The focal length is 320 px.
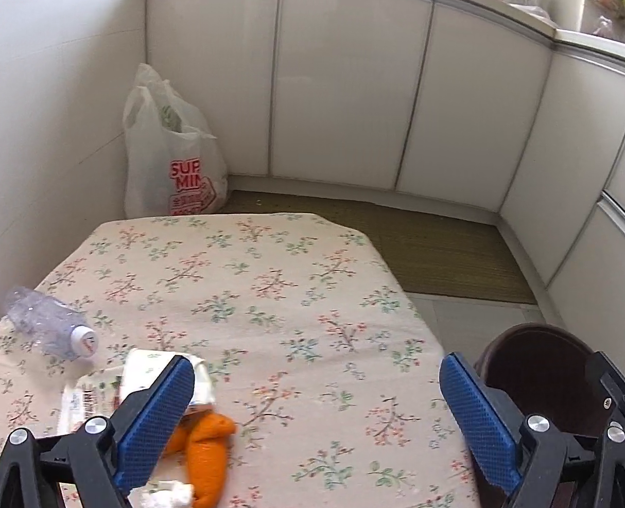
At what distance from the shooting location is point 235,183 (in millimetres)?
1015

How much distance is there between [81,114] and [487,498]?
97.3cm

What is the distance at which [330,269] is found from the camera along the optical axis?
0.42 m

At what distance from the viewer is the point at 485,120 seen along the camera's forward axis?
2.614ft

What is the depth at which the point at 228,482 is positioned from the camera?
20.9 cm

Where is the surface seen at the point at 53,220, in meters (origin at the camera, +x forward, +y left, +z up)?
(0.522, 0.567, 0.083)

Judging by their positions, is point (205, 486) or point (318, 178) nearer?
point (205, 486)

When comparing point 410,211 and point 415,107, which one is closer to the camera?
point 415,107

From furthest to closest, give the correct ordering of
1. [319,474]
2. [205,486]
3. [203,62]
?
[203,62] → [319,474] → [205,486]

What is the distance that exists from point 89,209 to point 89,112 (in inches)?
9.65

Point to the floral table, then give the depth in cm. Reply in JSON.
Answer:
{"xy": [271, 292], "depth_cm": 38.5}

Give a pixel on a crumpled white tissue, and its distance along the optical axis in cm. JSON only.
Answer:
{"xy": [165, 503], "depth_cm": 16.0}

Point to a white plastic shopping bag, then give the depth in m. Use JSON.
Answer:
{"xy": [169, 164], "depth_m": 0.743}

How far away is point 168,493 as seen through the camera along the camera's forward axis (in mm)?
168

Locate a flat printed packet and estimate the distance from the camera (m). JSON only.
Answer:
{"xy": [82, 399], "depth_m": 0.228}

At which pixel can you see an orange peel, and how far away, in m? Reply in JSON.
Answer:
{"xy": [207, 457], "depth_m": 0.205}

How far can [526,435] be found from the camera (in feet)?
0.19

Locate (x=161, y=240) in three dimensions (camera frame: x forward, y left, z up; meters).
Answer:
(0.444, 0.229, 0.023)

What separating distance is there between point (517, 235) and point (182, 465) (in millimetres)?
1042

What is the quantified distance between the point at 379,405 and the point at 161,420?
0.817 ft

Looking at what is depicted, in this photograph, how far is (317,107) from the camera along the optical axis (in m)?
0.83

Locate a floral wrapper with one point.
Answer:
(153, 373)

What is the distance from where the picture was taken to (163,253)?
1.389 feet
